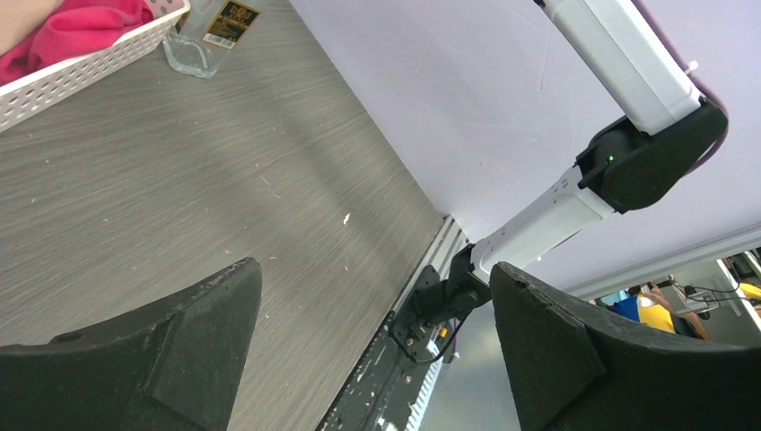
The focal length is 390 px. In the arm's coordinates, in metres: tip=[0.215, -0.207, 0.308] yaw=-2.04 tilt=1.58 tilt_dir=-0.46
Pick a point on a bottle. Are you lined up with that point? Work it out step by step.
Bottle: at (205, 36)
Spot straight below the gripper: (125, 413)
Gap right in the picture: about -0.094 m (measured parallel to the ground, though from here the point appears right of the landing spot)
Gap up in the picture: about 0.389 m
Picture right, in the arm's axes = (cos(yaw), sin(yaw)) = (cos(-2.04), sin(-2.04)) = (-0.452, -0.892)
Picture up, in the arm's axes = (-sin(yaw), cos(yaw)) = (0.892, -0.452)
Move = gap right * picture right + gap up * picture up = -0.094 * (-0.452, -0.892) + 0.389 * (0.892, -0.452) = (0.389, -0.092) m
Goal = tip + move = (0.215, -0.207) + (0.389, -0.092) = (0.604, -0.299) m
Length of the move = sqrt(0.389^2 + (-0.092)^2) = 0.400 m
Lined up (within 0.02 m)? 0.400 >= 0.02, so no
